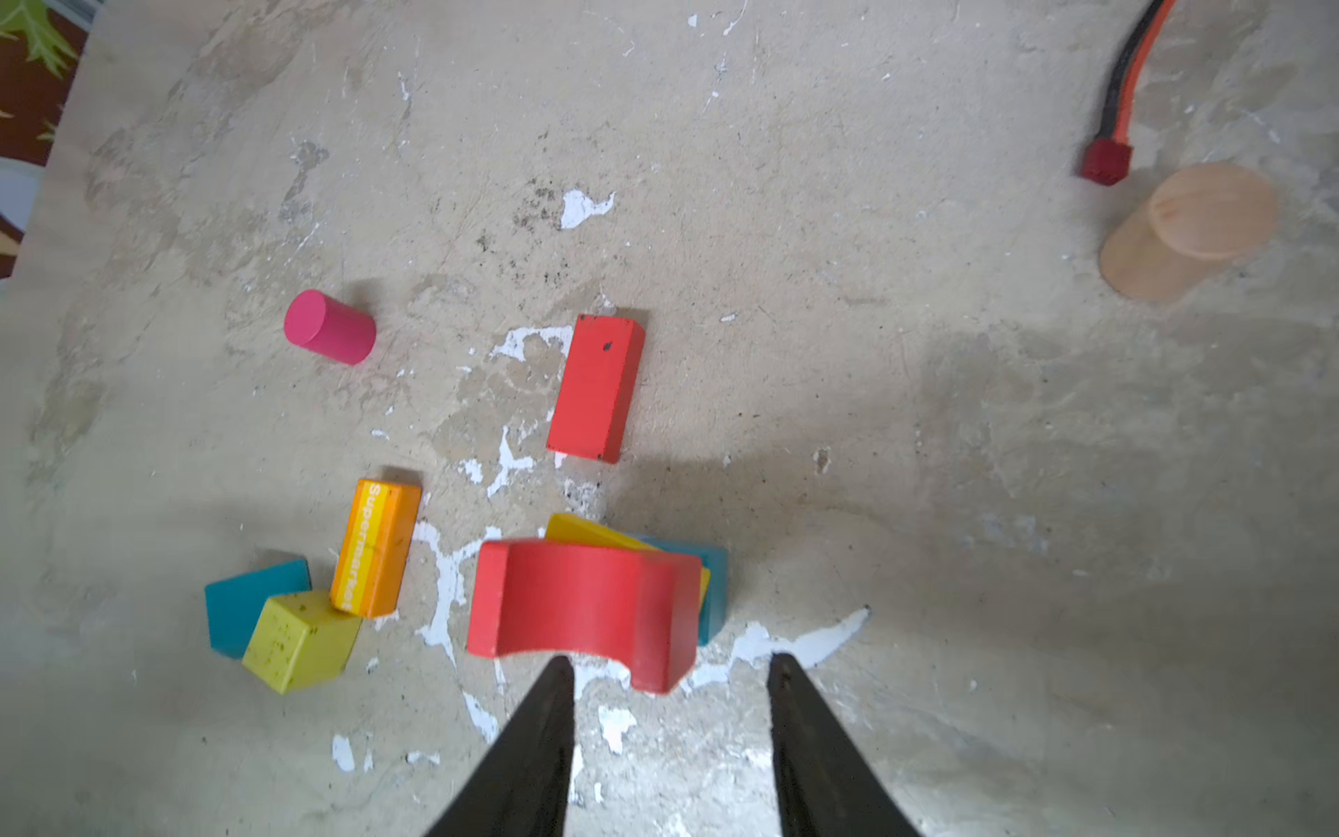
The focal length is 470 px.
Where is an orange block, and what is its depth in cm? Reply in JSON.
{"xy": [369, 573], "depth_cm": 22.1}
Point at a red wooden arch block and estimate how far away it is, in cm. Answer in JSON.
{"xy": [560, 597], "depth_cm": 14.1}
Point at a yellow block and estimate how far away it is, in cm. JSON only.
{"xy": [304, 635], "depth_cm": 20.7}
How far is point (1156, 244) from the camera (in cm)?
14.5
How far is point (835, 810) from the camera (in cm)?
6.0
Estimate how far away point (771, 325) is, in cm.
20.2
